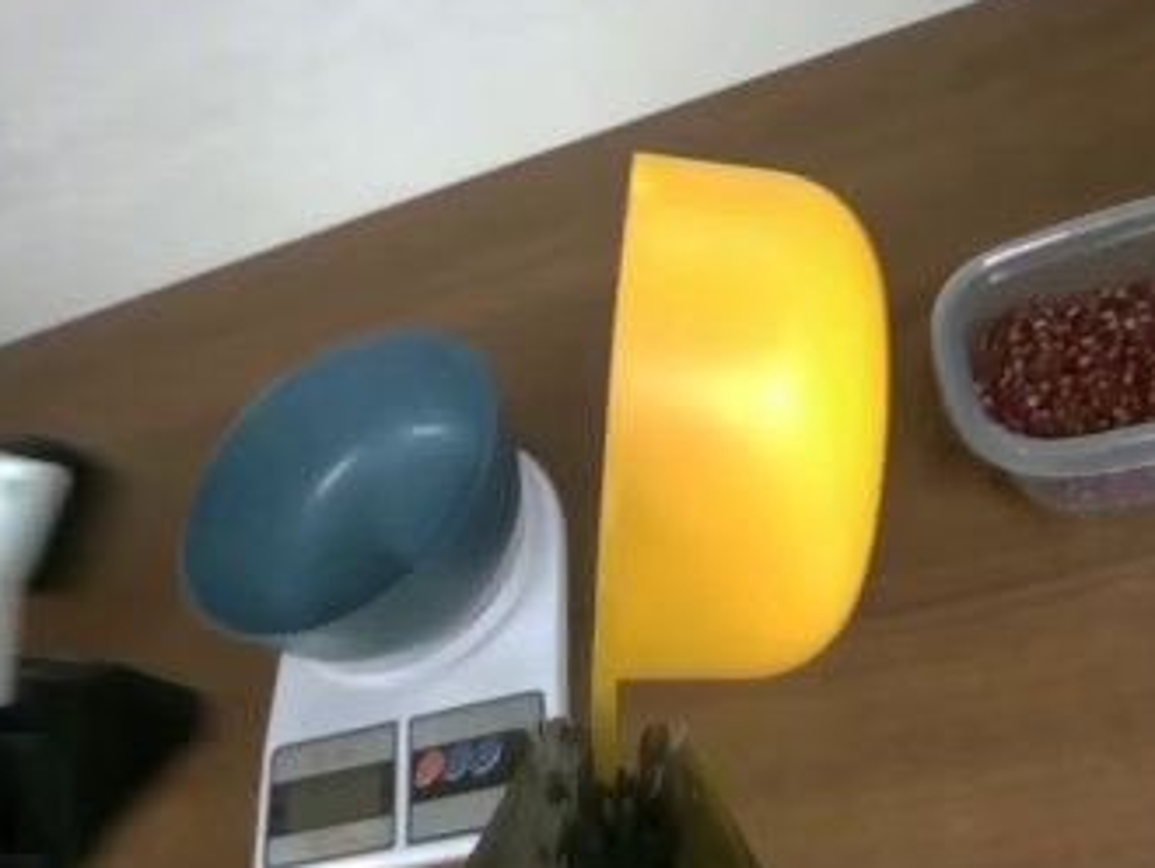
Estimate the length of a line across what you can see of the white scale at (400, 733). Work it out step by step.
Actual span ≈ 18.1 cm
Edge pixels: (257, 855), (566, 596)
Span in pixels = √((566 − 257)² + (855 − 596)²) = 403 px
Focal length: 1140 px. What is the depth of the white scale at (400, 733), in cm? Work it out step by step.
Depth = focal length × actual span ÷ span in pixels = 1140 × 18.1 ÷ 403 = 51.2 cm
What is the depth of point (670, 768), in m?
0.083
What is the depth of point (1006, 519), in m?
0.495
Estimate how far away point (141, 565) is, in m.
0.690
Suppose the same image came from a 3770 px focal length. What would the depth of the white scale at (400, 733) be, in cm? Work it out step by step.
Depth = focal length × actual span ÷ span in pixels = 3770 × 18.1 ÷ 403 = 169.3 cm
